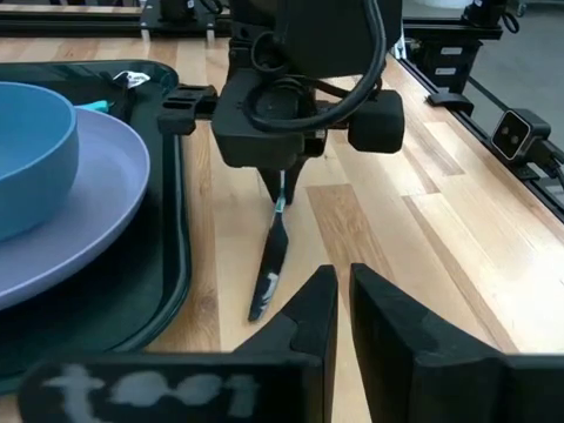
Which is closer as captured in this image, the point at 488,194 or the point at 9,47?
the point at 488,194

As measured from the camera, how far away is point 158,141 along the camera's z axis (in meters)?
0.419

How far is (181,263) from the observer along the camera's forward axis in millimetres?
272

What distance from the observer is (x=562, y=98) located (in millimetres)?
2768

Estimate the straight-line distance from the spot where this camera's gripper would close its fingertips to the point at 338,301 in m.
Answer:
0.030

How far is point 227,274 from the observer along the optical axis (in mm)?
290

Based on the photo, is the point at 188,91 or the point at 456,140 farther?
the point at 456,140

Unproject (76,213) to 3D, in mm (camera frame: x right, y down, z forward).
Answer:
(-165, 2, 320)

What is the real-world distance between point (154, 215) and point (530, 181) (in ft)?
1.248

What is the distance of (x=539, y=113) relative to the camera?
256.4cm

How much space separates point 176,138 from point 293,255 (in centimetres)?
18.6

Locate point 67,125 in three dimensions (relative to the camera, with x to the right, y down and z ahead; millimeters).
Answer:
(-164, -66, 305)

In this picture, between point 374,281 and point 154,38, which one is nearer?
point 374,281

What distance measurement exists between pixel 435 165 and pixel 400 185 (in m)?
0.061

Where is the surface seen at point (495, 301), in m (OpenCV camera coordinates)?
(0.160, 0.068, 0.273)

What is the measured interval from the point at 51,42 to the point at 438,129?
24.13 inches

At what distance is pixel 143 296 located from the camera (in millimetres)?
269

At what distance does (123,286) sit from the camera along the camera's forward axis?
276mm

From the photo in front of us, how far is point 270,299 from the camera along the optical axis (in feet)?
0.897

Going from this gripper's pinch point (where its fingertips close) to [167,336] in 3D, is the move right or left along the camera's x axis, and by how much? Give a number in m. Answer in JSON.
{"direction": "left", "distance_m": 0.092}

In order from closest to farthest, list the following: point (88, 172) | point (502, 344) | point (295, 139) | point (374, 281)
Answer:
point (374, 281) → point (295, 139) → point (502, 344) → point (88, 172)

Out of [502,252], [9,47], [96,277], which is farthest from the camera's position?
[9,47]

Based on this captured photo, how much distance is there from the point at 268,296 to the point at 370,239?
10.5 cm

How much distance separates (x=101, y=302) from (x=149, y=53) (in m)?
0.482

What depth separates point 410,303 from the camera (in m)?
0.078

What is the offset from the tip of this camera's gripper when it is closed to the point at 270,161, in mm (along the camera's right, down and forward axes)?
(-25, -49, 117)

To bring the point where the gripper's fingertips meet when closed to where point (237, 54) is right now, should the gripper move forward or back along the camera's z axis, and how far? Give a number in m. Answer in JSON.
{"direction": "forward", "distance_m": 0.138}
